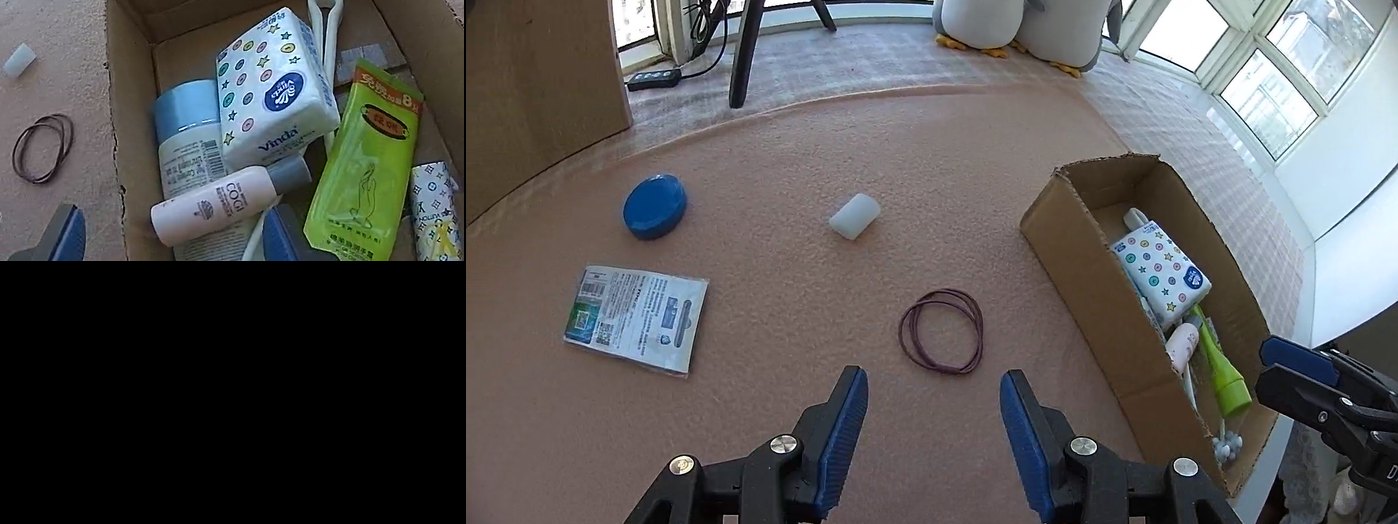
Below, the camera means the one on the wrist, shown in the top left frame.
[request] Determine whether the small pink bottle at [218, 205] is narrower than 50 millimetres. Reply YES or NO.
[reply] YES
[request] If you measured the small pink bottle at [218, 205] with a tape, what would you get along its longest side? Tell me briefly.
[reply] Along its longest axis, the small pink bottle at [218, 205] measures 71 millimetres.
